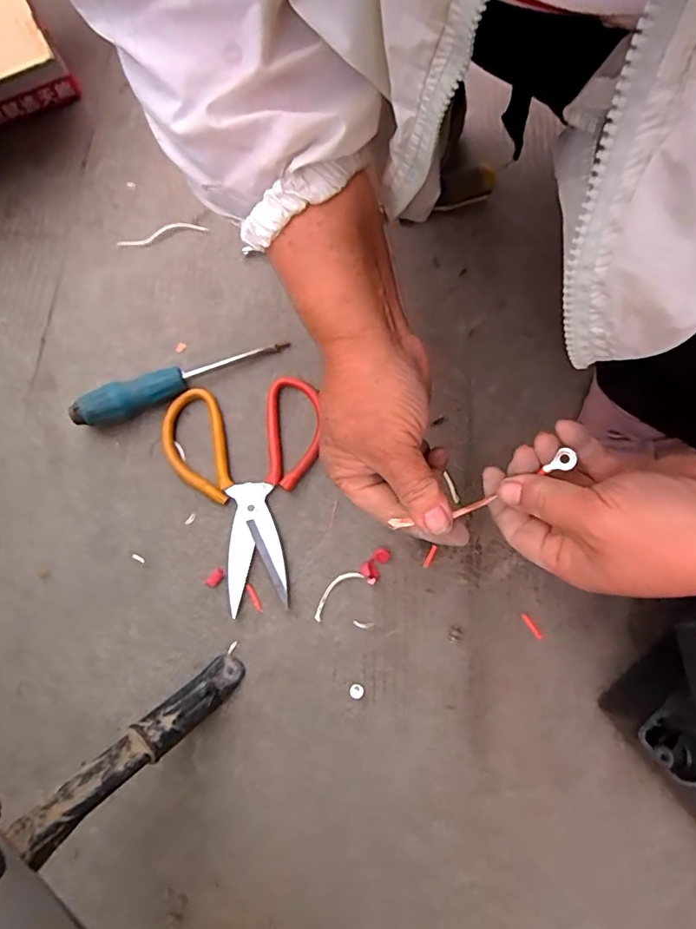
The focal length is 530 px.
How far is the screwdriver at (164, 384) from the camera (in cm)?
47.2
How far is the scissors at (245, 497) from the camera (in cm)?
45.5
